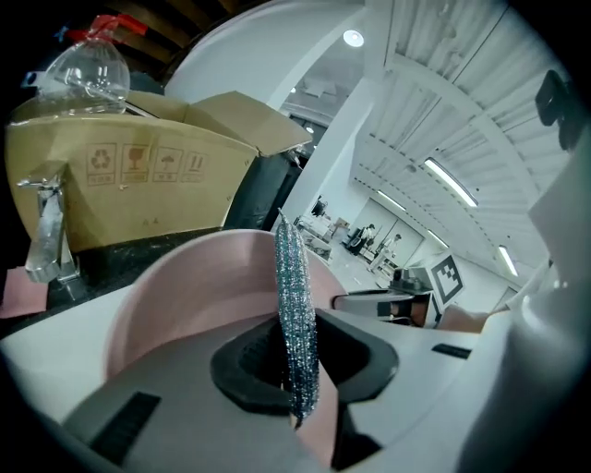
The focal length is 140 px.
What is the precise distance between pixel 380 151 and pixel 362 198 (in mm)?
2333

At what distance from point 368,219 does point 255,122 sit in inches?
209.88

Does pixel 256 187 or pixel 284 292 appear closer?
pixel 284 292

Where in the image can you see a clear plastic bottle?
(89, 66)

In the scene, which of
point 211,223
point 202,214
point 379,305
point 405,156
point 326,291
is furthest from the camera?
point 405,156

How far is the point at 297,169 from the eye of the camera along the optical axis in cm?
136.4

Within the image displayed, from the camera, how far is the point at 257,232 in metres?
0.122

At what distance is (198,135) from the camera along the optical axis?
19.4 cm

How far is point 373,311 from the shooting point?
153 mm

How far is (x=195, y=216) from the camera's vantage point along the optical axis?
335 mm

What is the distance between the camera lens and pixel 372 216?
15.961 feet

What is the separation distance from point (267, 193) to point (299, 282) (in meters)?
1.095

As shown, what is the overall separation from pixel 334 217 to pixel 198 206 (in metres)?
5.241

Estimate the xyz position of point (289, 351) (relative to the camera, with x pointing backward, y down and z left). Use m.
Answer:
(-0.072, 0.070, 0.005)

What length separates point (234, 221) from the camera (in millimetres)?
947

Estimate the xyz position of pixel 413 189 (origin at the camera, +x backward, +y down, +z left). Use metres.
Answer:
(-3.048, -1.314, -3.148)

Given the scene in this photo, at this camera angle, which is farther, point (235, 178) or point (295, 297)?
point (235, 178)

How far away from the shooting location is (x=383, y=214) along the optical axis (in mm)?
4737
